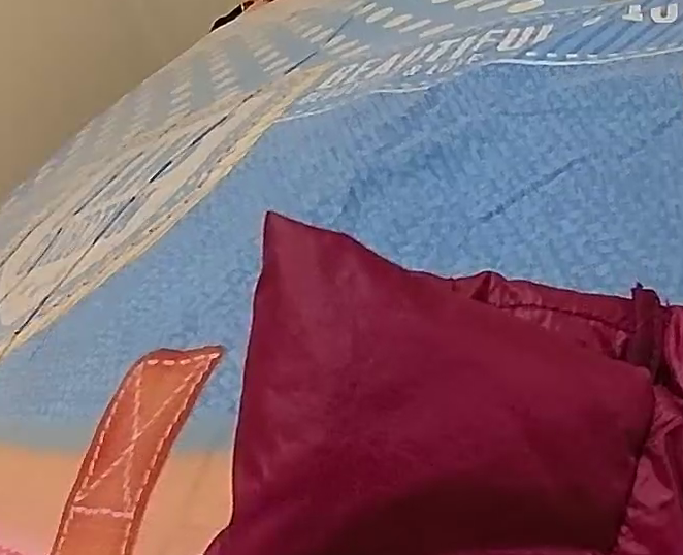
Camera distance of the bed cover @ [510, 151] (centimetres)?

25.6 cm

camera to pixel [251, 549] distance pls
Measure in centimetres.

8.9 cm

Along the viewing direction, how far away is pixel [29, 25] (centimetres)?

162.0 cm

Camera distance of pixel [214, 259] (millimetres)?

291 mm

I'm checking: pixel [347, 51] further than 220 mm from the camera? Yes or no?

yes

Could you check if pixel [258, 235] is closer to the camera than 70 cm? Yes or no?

yes

